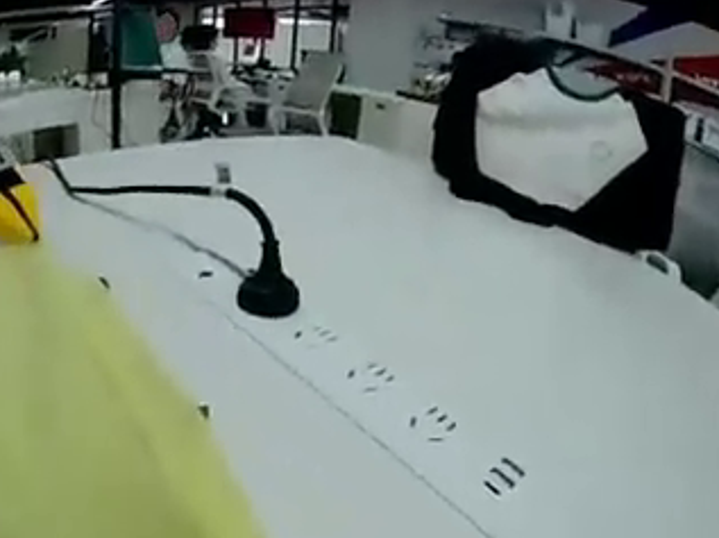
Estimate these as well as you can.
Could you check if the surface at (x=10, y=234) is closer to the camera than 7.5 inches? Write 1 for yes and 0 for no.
0
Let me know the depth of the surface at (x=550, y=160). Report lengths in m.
0.763 metres
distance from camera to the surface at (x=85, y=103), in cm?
175.5 centimetres
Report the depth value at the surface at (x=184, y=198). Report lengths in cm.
46.3 centimetres
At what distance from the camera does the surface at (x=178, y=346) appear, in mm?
231 millimetres
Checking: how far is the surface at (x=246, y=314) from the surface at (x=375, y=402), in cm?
9.7 centimetres
